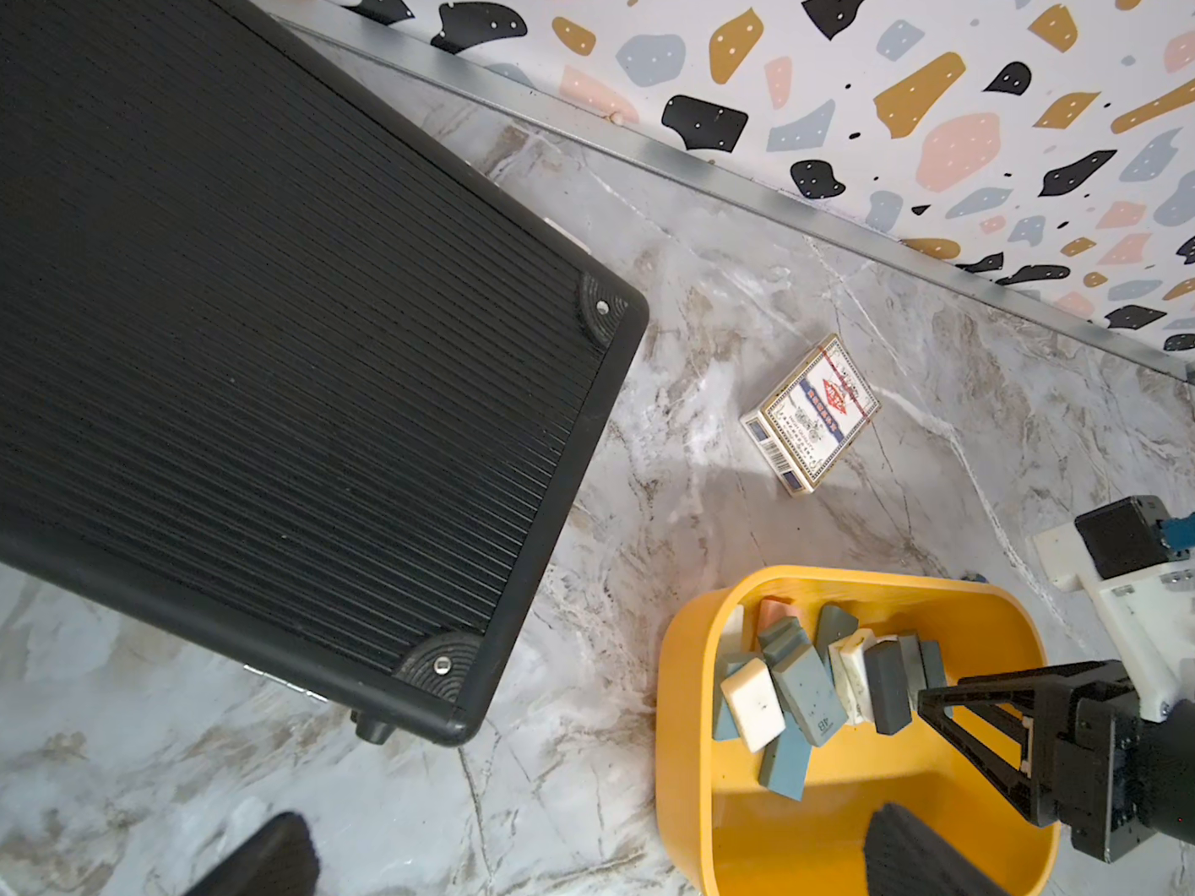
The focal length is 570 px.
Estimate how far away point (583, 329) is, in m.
0.248
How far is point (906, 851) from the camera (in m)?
0.082
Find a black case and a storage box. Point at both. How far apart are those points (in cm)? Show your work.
Black case: pixel (191, 344), depth: about 19.3 cm
Storage box: pixel (805, 422), depth: about 35.0 cm
Gap in the image plane: about 26.6 cm
Depth gap = 35.0 - 19.3 = 15.7 cm
Straight-line distance = sqrt(gap in the image plane^2 + depth gap^2) = sqrt(26.6^2 + 15.7^2) = 30.9 cm
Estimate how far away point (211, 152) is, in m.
0.202
